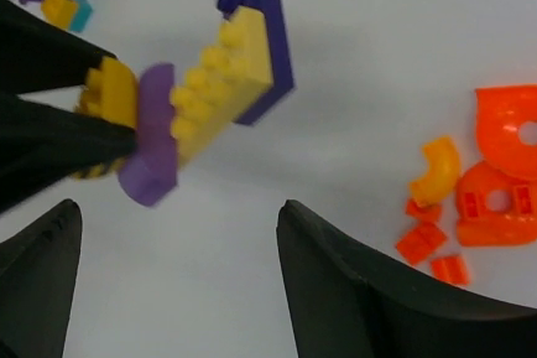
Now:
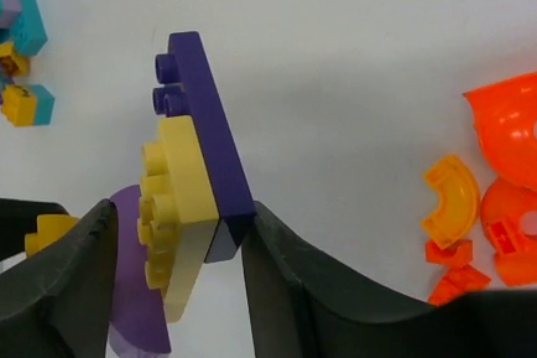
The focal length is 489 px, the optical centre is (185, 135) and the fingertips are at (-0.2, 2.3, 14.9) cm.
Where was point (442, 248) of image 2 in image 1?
[419, 206]
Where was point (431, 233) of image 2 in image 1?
[414, 193]
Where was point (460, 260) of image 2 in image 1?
[431, 218]
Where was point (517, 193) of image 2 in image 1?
[492, 174]
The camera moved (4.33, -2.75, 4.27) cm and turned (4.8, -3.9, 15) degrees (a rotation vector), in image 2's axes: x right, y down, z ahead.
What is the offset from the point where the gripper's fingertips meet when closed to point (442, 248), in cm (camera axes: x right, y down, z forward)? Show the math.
Match in image 1: (419, 206)
Lens distortion: small
With the camera's turn undone = (419, 206) rotated by (-4.8, 3.9, -15) degrees = (480, 180)
Shift in y = 180 - 248 = -68 px
Pixels from centre = 180 - 135 = 45 px
Depth = (focal length * move down - pixels from centre * move ahead) / shift = (489 * (-2.75) - 45 * 4.27) / (-68) = (-1344.75 - 192.15) / (-68) = -1536.9 / (-68) = 22.6 cm
Right of the camera: about 12.1 cm
Down from the camera: about 5.2 cm
From the fingertips = (right, down, depth) - fingertips = (12.1, 5.2, 22.6) - (-0.2, 2.3, 14.9) = (12.3, 2.9, 7.7) cm
Between the fingers? no
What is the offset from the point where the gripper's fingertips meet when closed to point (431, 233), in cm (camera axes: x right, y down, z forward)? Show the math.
Match in image 1: (414, 193)
Lens distortion: small
With the camera's turn undone = (414, 193) rotated by (-4.8, 3.9, -15) degrees = (471, 169)
Shift in y = 169 - 233 = -64 px
Pixels from centre = 169 - 135 = 34 px
Depth = (focal length * move down - pixels from centre * move ahead) / shift = (489 * (-2.75) - 34 * 4.27) / (-64) = (-1344.75 - 145.18) / (-64) = -1489.93 / (-64) = 23.3 cm
Right of the camera = (x - centre x) * depth / focal length = (431 - 185) * 23.3 / 489 = 11.7 cm
Down from the camera = (y - centre y) * depth / focal length = (233 - 135) * 23.3 / 489 = 4.7 cm
From the fingertips = (right, down, depth) - fingertips = (11.7, 4.7, 23.3) - (-0.2, 2.3, 14.9) = (11.9, 2.4, 8.4) cm
Between the fingers? no
